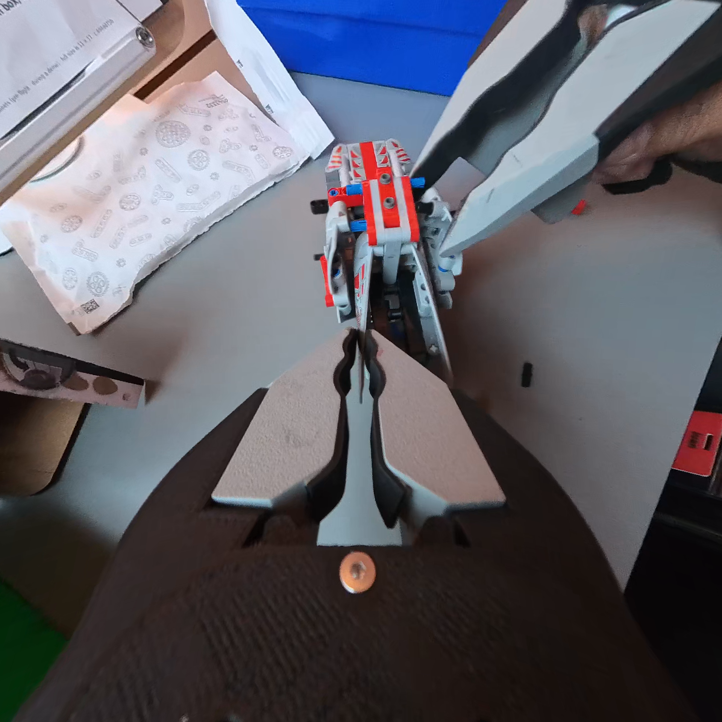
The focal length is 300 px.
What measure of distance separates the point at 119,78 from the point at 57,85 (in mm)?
43

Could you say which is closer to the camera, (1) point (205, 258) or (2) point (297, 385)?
(2) point (297, 385)

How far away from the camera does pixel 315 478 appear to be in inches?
2.70

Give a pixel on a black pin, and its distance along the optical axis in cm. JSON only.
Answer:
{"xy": [527, 374], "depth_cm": 20.3}

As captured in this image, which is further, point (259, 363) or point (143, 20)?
point (143, 20)

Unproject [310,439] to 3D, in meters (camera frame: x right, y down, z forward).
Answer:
(-0.013, 0.020, 0.078)

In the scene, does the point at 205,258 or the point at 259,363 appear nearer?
the point at 259,363

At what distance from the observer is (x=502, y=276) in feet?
0.766

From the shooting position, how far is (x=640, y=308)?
0.706 ft

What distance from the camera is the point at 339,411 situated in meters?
0.089

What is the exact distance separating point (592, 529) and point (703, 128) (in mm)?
200

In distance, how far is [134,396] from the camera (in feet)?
0.717

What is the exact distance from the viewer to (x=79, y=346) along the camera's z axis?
24.6 cm

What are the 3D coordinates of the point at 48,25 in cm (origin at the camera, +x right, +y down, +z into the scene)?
(-22.7, -24.3, 22.0)

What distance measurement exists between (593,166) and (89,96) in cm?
34.7

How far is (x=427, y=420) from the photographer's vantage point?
84 mm

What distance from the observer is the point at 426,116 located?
297 mm

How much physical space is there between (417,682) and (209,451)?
61mm
